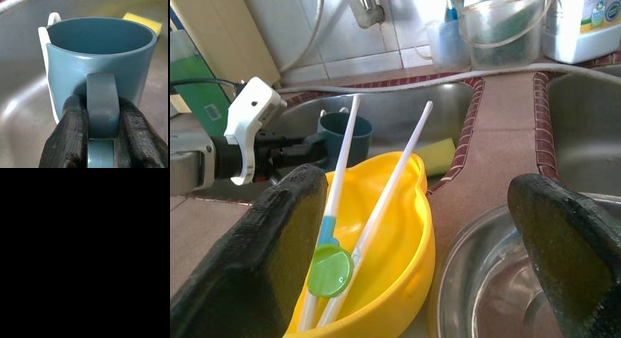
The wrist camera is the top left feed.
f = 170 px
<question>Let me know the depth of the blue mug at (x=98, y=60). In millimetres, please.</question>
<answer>Roughly 89 millimetres from the viewpoint.</answer>
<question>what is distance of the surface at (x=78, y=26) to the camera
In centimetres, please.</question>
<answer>I'd say 15.3 centimetres.</answer>
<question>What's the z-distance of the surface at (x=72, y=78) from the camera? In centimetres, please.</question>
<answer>It's 9.9 centimetres away.</answer>
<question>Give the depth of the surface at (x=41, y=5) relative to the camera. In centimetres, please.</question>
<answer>Approximately 22.0 centimetres.</answer>
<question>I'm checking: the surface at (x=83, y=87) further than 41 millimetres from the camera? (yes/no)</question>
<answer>yes</answer>
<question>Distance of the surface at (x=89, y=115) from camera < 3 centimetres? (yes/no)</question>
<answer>no</answer>
